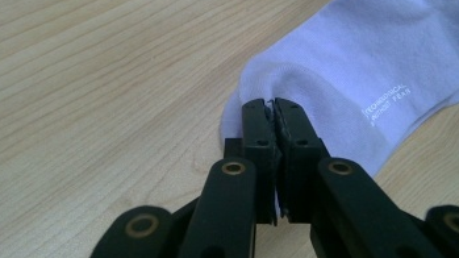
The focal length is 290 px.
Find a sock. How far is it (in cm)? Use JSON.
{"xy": [391, 54], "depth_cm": 16.0}
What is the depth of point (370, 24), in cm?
15.9
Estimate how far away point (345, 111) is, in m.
0.13
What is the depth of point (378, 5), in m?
0.16
